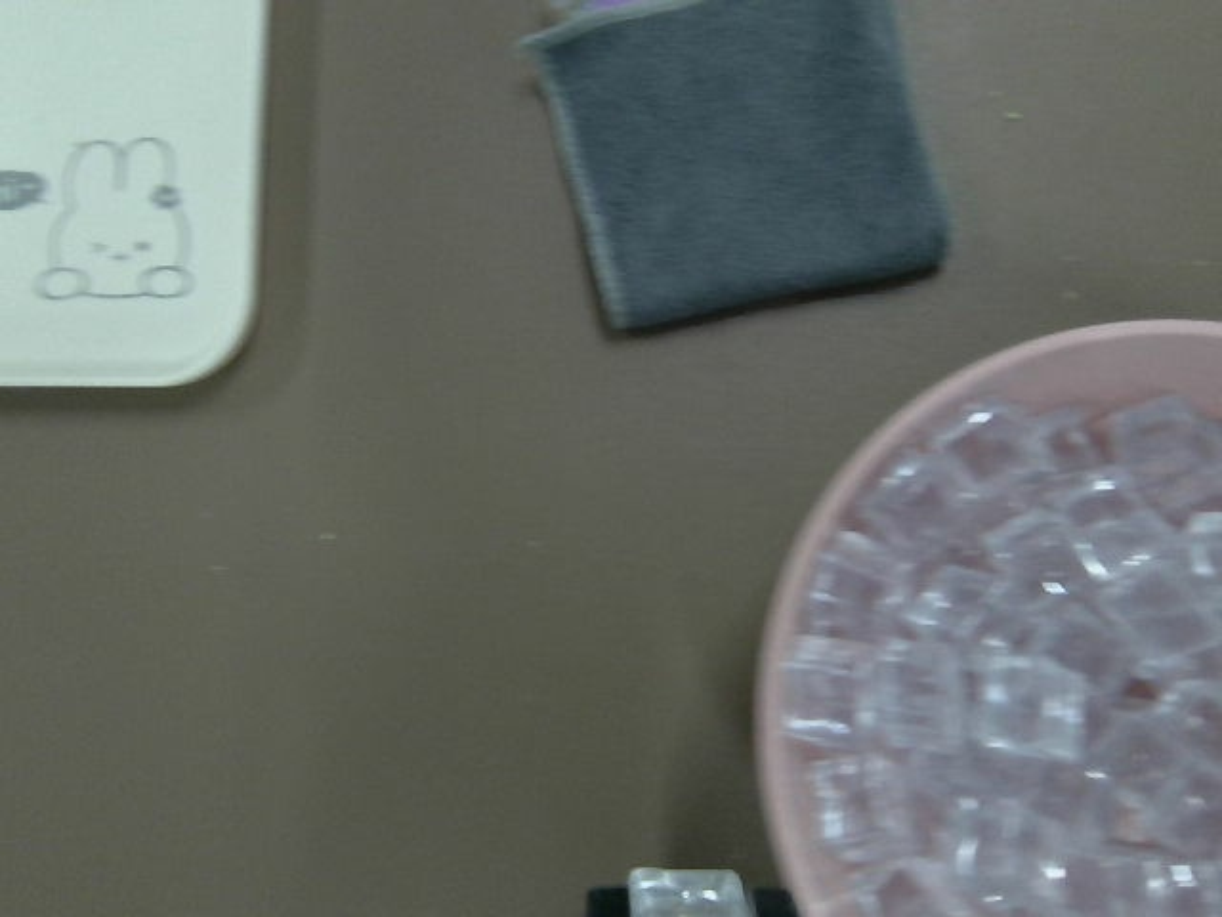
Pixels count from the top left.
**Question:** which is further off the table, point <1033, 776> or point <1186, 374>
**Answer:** point <1186, 374>

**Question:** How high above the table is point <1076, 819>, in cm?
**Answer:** approx. 6 cm

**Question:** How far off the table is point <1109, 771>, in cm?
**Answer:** approx. 6 cm

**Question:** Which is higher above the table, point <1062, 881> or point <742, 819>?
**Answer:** point <1062, 881>

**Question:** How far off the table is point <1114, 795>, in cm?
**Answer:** approx. 6 cm

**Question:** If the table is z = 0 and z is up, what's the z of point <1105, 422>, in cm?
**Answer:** approx. 7 cm

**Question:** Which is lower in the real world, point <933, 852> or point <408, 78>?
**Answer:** point <408, 78>

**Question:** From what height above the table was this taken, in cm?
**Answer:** approx. 31 cm

